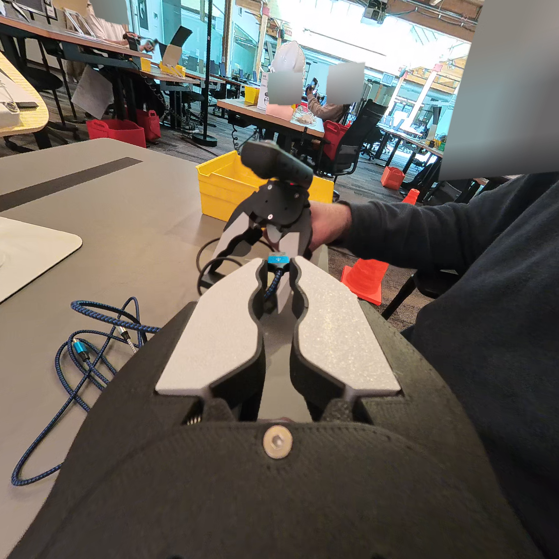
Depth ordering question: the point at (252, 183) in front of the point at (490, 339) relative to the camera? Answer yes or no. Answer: no
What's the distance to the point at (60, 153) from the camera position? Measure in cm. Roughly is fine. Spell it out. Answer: sixty centimetres
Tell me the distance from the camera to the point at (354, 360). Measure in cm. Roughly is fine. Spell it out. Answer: seven centimetres
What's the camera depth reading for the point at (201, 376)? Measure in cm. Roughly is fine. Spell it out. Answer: seven centimetres
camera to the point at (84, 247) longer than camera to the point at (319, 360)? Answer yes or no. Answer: yes
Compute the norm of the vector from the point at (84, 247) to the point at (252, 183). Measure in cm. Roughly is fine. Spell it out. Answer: forty-three centimetres
